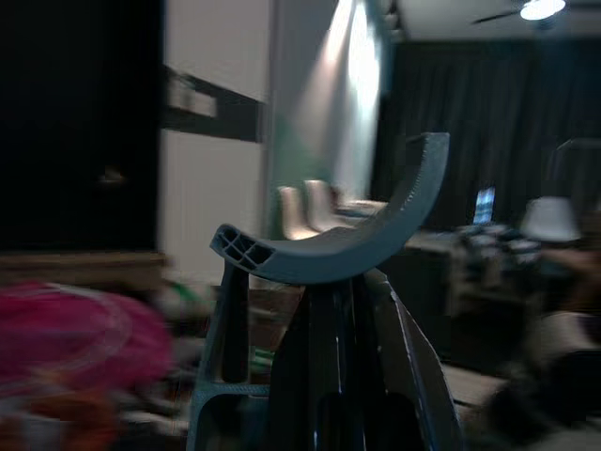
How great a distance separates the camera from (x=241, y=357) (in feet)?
0.337

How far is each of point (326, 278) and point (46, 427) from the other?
1.126ft

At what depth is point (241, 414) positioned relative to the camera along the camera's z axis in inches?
3.22

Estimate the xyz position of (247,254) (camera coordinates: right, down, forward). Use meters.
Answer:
(-0.013, 0.007, 0.090)

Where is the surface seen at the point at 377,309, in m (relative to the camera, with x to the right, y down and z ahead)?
(0.015, 0.017, 0.079)

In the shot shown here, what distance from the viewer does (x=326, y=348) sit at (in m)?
0.074

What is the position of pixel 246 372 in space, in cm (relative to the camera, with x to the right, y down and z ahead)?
(-1.5, 4.0, 10.2)

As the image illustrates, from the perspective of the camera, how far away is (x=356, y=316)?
0.274 feet

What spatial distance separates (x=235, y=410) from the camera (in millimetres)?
83

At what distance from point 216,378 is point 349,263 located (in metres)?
0.043

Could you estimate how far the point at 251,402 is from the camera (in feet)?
0.267

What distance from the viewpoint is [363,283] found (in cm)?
8.8

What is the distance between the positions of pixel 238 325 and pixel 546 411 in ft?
1.018

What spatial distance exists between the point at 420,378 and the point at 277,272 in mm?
36

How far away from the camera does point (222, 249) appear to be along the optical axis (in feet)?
0.303

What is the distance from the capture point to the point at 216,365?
0.309ft
